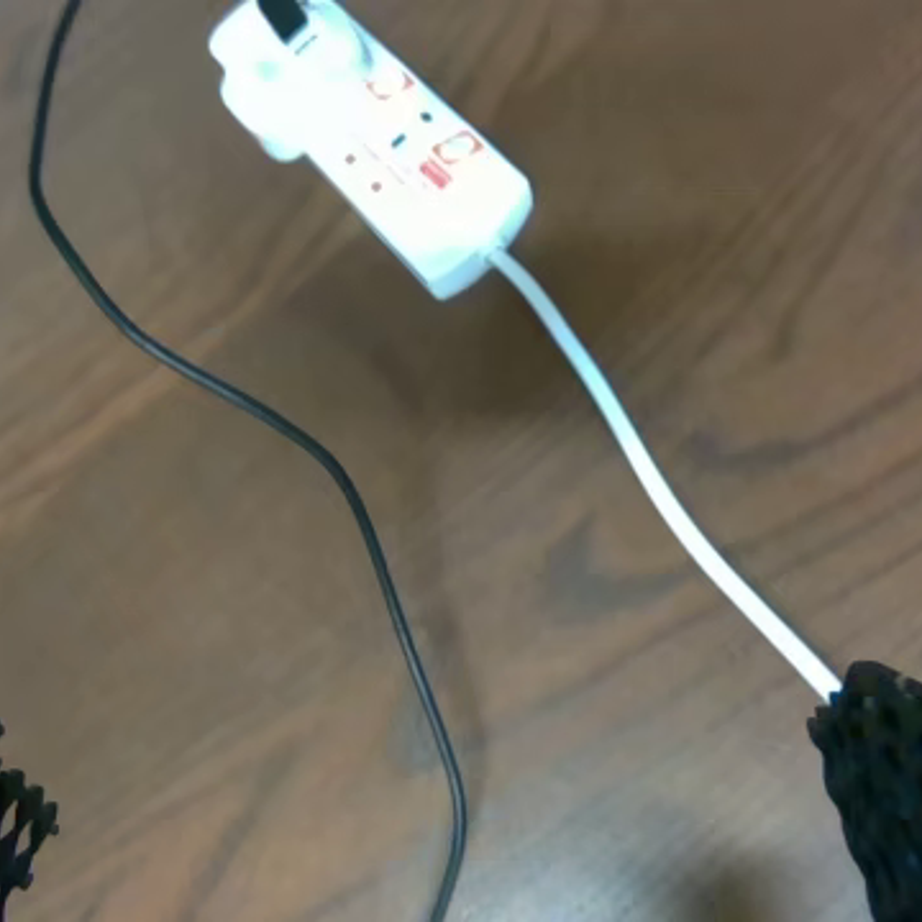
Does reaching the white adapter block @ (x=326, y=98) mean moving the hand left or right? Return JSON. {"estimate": "left"}
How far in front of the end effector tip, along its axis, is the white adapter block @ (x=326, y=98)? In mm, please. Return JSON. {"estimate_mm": 351}
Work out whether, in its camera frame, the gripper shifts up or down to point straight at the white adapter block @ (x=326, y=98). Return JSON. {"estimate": "up"}
